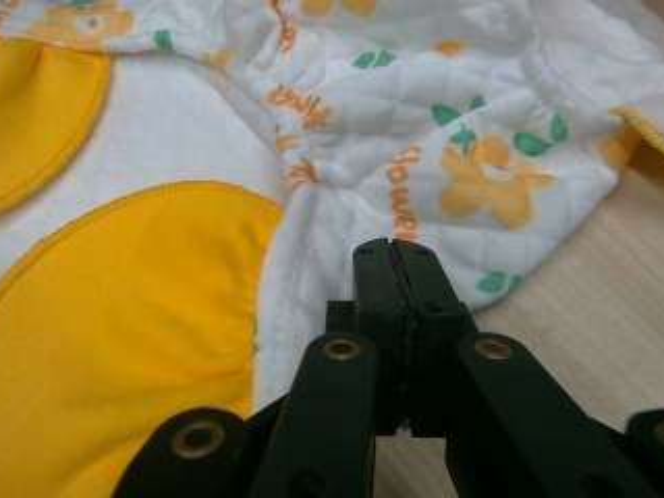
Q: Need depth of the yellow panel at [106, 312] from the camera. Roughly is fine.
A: ~10 cm
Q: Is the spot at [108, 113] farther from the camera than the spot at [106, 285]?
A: Yes
